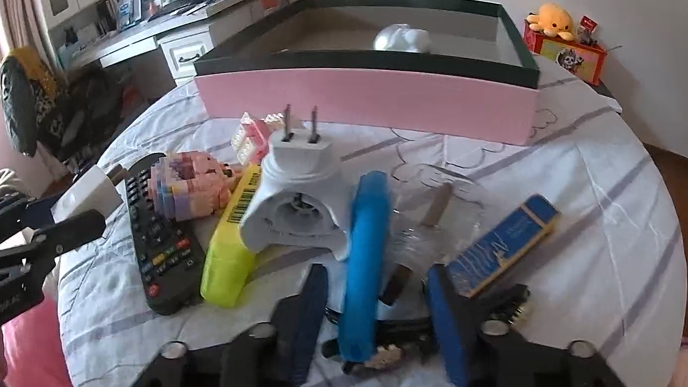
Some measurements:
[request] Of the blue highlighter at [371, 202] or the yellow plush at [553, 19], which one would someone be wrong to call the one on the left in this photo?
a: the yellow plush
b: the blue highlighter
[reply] a
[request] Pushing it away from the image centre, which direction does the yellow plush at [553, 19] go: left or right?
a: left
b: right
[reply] b
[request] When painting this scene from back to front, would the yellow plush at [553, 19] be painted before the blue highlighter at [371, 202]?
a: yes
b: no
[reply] a
